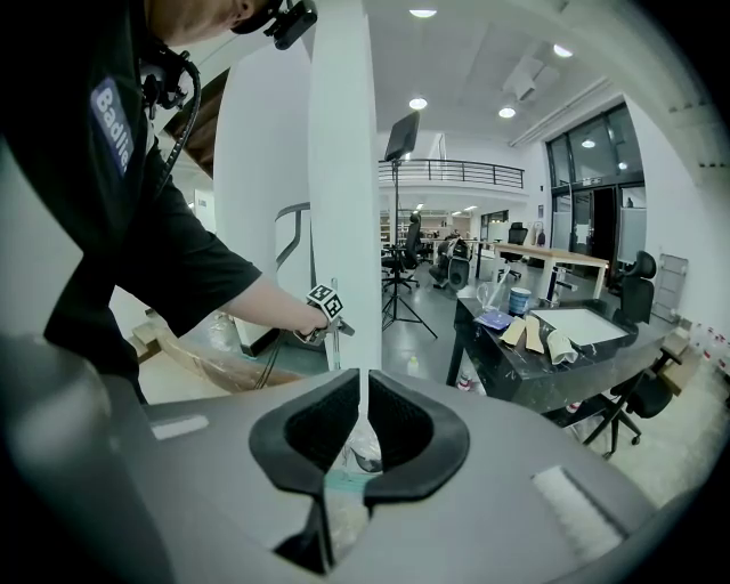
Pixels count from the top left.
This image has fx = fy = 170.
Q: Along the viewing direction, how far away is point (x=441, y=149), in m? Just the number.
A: 5.16
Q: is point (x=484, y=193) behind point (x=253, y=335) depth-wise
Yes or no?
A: yes
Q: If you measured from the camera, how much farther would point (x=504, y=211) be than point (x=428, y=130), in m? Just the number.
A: 0.80
